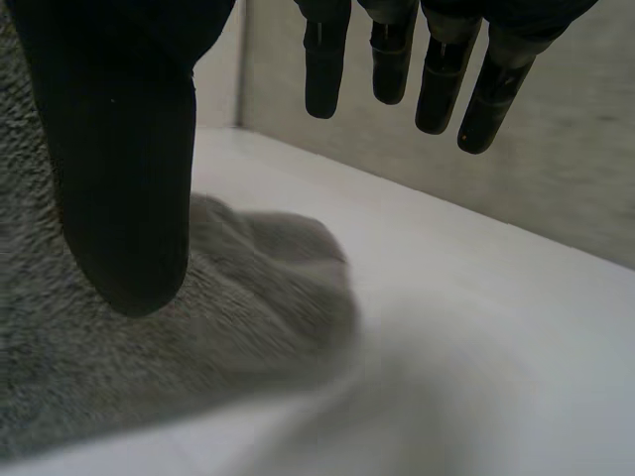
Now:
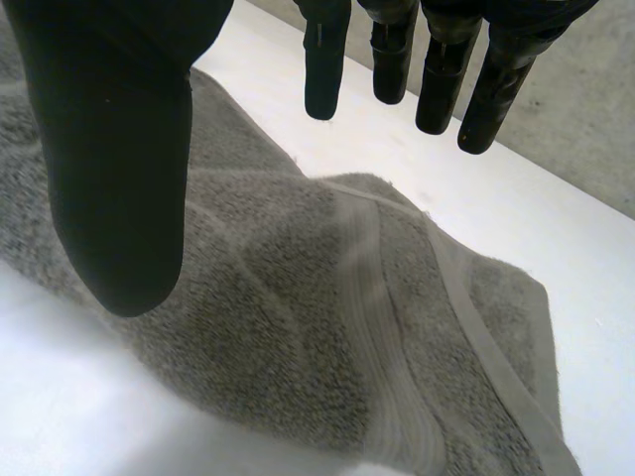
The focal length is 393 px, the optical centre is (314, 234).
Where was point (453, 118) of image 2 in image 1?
[532, 234]
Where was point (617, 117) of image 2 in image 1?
out of view
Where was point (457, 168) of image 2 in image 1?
[561, 307]
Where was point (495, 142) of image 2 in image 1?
[595, 258]
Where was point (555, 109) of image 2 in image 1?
out of view
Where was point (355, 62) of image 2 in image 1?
[403, 187]
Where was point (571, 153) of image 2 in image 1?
out of view
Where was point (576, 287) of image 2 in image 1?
out of view
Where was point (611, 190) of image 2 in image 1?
out of view
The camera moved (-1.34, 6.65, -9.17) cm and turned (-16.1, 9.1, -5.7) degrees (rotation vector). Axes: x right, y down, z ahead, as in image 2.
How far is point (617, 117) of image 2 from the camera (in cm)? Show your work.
In image 1: out of view, so can't triangulate
Estimated depth: about 54.9 cm
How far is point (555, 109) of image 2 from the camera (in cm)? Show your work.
In image 1: out of view, so can't triangulate
Estimated depth: about 58.8 cm
